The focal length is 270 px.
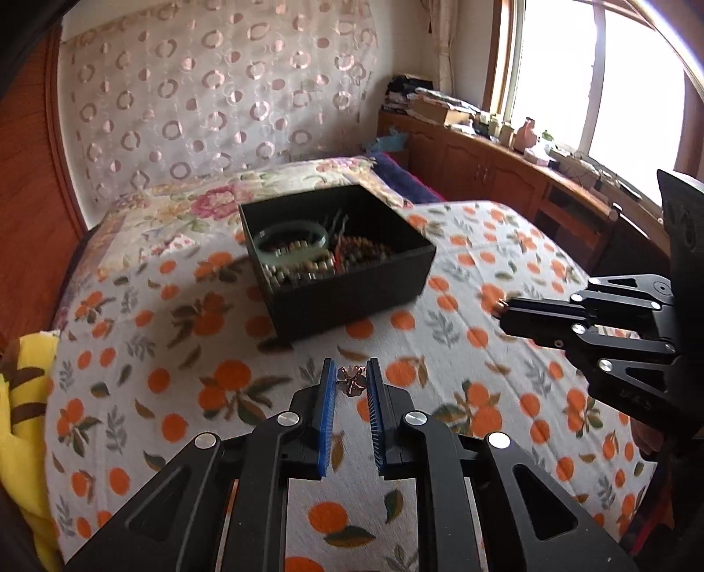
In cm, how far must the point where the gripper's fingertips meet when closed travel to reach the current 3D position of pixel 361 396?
5.0

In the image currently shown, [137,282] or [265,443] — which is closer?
[265,443]

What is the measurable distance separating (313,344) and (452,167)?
1665mm

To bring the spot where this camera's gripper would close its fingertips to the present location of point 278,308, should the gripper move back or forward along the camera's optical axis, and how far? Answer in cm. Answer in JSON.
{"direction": "forward", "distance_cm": 3.1}

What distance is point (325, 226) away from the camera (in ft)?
0.894

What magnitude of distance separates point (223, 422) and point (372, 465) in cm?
9.8

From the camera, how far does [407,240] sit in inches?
8.77

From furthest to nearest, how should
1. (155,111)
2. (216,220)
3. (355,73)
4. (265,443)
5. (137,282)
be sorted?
1. (355,73)
2. (155,111)
3. (216,220)
4. (137,282)
5. (265,443)

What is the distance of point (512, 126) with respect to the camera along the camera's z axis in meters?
1.195

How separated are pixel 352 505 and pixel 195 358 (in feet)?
0.492

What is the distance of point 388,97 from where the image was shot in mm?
1754

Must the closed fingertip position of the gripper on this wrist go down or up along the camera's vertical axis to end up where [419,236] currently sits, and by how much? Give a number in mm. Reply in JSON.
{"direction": "up", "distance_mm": 85}

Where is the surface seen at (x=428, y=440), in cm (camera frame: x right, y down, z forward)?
(2.2, 4.0, 6.8)

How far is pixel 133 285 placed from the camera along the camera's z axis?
0.727ft

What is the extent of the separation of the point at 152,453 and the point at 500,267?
0.373 m

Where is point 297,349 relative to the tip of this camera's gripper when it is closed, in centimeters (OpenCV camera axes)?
(-3.9, 0.2, 6.2)

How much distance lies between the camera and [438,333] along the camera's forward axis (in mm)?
212

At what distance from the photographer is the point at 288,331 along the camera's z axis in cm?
18.3

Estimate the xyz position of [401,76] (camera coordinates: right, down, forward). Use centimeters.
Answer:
(39.3, -174.2, 155.4)

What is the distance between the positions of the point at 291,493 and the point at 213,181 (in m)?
1.328

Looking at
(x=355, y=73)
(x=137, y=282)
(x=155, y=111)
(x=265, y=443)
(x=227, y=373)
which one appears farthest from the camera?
(x=355, y=73)

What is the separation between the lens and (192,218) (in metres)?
0.846

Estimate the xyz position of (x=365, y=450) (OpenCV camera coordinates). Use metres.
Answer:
(0.009, 0.091, 0.146)

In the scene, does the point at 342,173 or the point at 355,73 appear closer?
the point at 342,173

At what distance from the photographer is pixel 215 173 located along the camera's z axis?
1667 millimetres

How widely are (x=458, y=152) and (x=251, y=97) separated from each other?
56.48 inches
